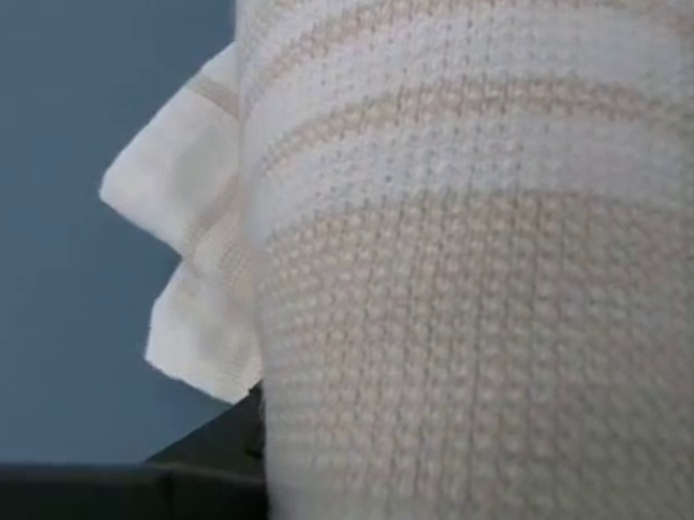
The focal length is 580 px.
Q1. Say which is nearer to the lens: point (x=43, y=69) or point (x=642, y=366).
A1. point (x=642, y=366)

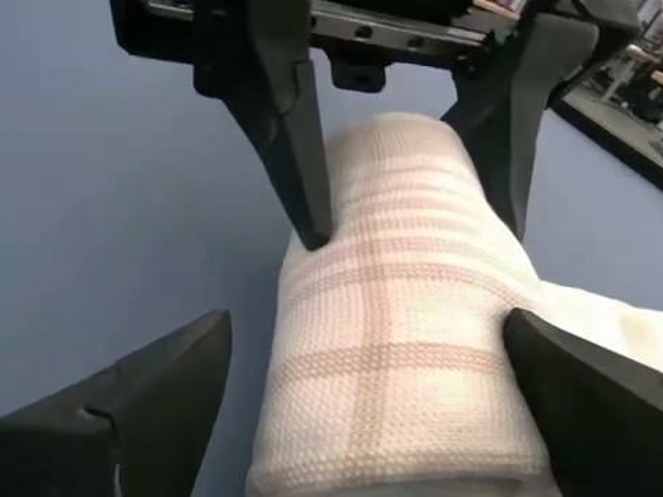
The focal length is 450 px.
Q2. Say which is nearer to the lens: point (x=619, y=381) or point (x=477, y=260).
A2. point (x=619, y=381)

